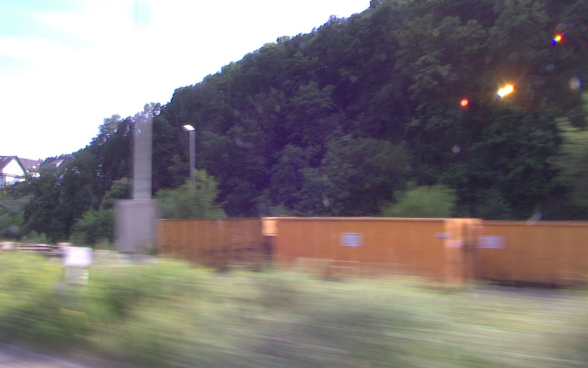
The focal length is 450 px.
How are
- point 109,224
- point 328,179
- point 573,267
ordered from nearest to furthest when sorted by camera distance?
point 573,267, point 109,224, point 328,179

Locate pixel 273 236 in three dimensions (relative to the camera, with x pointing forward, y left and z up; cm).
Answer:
(1761, 81, -197)

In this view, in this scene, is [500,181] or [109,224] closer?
[109,224]

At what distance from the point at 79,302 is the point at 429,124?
81044mm

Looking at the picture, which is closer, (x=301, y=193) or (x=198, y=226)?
(x=198, y=226)

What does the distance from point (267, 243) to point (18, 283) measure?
12252 mm

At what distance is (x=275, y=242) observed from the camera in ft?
56.5

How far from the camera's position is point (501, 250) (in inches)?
600

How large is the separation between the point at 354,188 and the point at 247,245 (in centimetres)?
5607

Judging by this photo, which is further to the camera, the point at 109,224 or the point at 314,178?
the point at 314,178

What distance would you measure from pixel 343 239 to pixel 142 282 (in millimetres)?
10973

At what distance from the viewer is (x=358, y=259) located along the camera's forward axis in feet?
49.4

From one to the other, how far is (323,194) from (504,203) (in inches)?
1167

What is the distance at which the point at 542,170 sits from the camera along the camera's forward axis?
7084cm

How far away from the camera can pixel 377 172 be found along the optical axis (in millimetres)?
76090

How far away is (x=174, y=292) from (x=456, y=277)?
1079cm

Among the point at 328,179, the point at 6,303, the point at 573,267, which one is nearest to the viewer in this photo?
the point at 6,303

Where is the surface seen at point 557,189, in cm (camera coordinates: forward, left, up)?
(7140, -4122, -89)

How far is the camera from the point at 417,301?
1285 cm

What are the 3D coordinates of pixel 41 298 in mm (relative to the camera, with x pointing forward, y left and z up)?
(5519, 3157, -1370)

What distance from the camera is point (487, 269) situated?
1550 cm

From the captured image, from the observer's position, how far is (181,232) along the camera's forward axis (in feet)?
67.1

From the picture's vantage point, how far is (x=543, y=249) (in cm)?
1452
